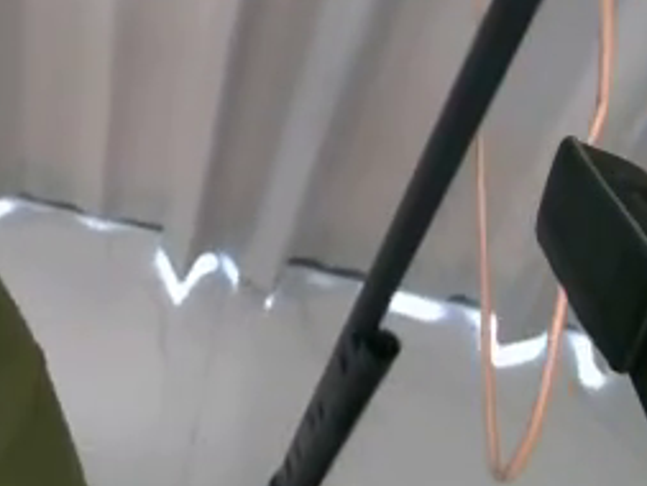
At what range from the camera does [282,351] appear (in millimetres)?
1494

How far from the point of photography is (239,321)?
1511mm

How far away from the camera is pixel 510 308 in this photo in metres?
1.630

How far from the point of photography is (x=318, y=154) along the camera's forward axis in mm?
1331

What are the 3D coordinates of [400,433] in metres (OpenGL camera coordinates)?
(0.124, -0.315, -1.465)

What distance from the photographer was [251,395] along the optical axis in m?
1.414

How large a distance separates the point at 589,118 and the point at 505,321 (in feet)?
1.538

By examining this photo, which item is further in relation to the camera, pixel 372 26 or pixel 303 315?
pixel 303 315

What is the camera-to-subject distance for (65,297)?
4.673 ft

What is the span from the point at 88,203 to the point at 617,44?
909 millimetres

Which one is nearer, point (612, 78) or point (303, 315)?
point (612, 78)

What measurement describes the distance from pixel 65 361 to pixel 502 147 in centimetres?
78.2

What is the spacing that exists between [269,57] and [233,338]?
0.509 metres

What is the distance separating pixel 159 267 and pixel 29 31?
49.4cm

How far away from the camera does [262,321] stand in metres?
1.527

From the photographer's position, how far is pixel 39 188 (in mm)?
1499

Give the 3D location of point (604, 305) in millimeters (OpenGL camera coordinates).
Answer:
(63, -14, -204)

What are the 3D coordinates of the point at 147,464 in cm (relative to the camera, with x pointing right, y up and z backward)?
(-26.6, -33.5, -127.0)

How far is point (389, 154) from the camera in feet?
4.551

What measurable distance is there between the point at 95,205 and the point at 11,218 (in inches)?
6.34
